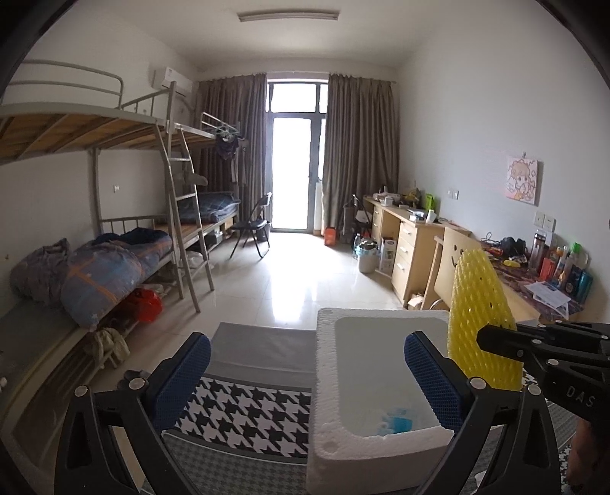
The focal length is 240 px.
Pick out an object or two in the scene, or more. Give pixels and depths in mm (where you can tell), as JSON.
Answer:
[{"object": "blue face mask", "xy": [397, 421]}, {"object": "white foam box", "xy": [324, 381], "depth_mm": 169}]

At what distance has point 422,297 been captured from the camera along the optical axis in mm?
1686

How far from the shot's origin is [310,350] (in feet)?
1.391

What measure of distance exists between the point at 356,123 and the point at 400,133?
0.721 meters

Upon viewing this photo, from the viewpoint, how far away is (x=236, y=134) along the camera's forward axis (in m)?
2.483

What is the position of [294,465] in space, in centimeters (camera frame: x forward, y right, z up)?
(21.2, -1.4, -24.7)

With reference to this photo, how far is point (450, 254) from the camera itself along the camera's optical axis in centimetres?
113.9

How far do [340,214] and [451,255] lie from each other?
256.9 centimetres

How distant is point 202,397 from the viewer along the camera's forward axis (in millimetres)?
296

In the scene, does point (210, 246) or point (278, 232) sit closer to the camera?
point (210, 246)

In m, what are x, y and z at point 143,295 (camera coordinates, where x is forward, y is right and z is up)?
(1.417, -1.193, -0.221)

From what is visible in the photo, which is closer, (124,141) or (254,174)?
(124,141)

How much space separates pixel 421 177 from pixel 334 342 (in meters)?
3.027

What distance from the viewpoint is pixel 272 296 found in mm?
2032

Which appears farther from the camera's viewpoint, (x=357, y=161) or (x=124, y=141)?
(x=357, y=161)

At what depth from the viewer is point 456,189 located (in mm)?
1852

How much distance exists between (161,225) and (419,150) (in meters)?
3.313

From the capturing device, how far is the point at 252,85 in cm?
286.2
